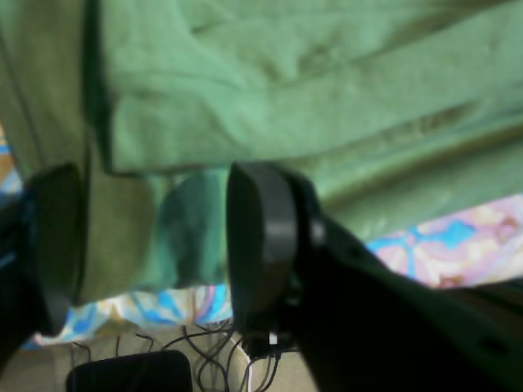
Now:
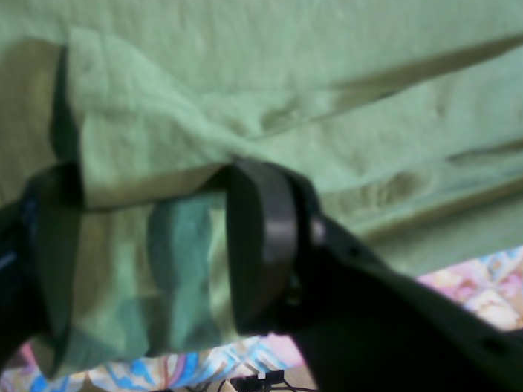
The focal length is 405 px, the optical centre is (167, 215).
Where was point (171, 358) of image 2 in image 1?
[200, 290]
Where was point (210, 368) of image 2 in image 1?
hidden
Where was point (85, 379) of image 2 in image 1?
[112, 309]
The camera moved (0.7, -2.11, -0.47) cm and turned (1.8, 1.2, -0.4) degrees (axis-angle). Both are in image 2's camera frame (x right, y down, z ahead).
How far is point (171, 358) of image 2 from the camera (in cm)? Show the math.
In image 1: (200, 290)
Lens distortion: small
With the camera's turn undone = (200, 290) rotated by (-1.8, -1.2, 0.4) degrees = (191, 303)
Shift in y = 303 - 358 = -55 px
Pixels from centre = 303 - 215 = 88 px
Depth = (focal length × move down - pixels from centre × move ahead) / shift = (405 × (-2.11) - 88 × (-0.47)) / (-55) = (-854.55 - (-41.36)) / (-55) = -813.19 / (-55) = 14.8 cm
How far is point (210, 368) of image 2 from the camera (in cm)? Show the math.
In image 1: hidden, so can't triangulate
Depth ≈ 15.6 cm
